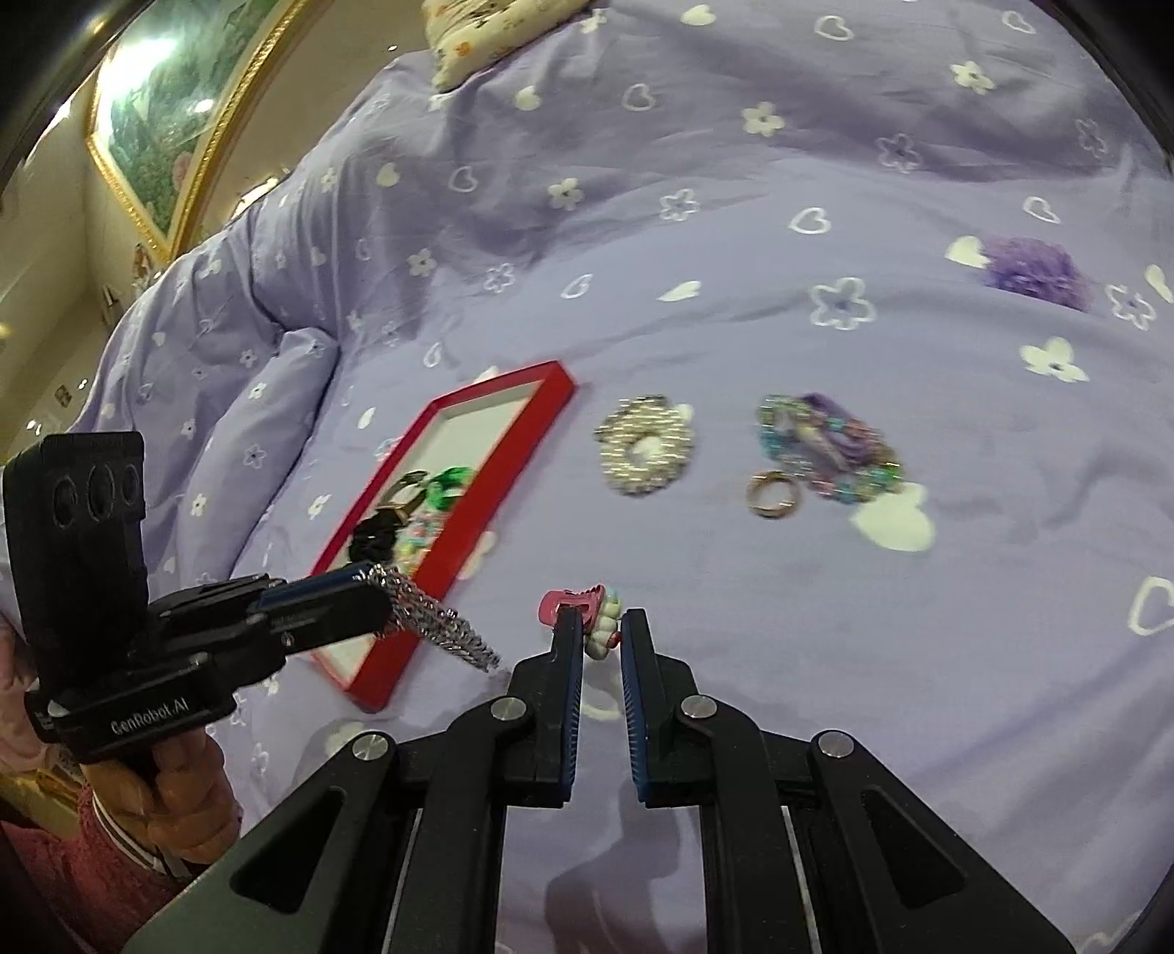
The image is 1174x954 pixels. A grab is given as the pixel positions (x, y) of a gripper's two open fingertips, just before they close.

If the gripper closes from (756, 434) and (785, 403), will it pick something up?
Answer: Yes

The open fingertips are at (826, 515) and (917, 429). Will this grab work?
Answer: No

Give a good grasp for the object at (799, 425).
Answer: [[776, 473], [889, 404]]

